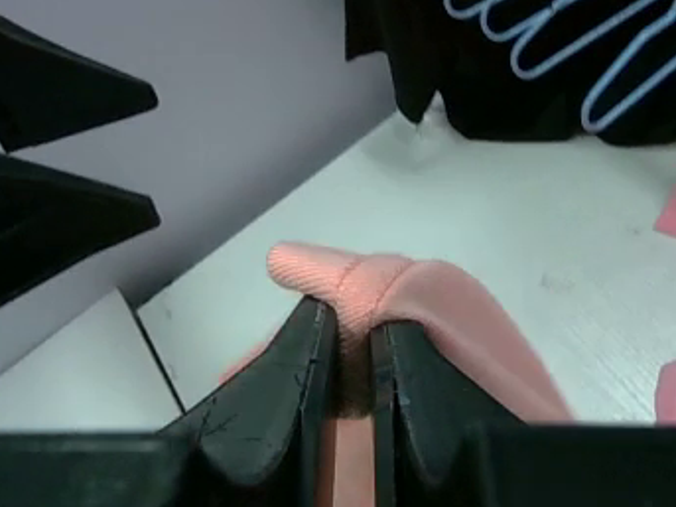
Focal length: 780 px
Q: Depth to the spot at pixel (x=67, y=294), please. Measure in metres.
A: Around 0.813 m.
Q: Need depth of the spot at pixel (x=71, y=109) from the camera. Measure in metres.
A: About 0.356 m from the camera.
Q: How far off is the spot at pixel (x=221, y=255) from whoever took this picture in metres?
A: Its depth is about 0.830 m.
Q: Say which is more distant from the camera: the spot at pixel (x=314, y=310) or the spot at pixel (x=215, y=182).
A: The spot at pixel (x=215, y=182), I'd say.
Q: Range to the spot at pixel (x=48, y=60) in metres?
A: I'd say 0.340 m.
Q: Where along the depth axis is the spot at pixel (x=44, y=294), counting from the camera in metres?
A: Approximately 0.798 m.
